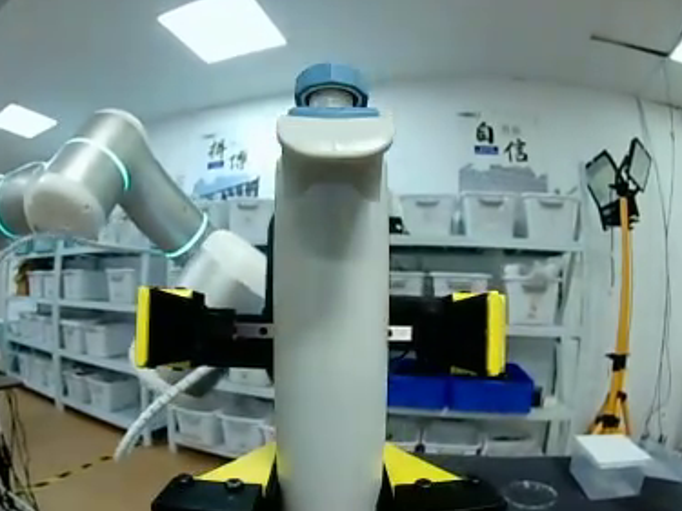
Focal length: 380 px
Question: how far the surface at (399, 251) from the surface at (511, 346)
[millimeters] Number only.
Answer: 911

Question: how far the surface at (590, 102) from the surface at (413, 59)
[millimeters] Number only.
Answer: 1302

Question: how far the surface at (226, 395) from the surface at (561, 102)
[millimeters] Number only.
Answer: 3085

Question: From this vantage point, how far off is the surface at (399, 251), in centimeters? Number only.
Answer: 224.5

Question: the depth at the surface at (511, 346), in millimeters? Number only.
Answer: 2146

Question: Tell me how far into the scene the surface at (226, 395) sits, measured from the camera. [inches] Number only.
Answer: 93.0

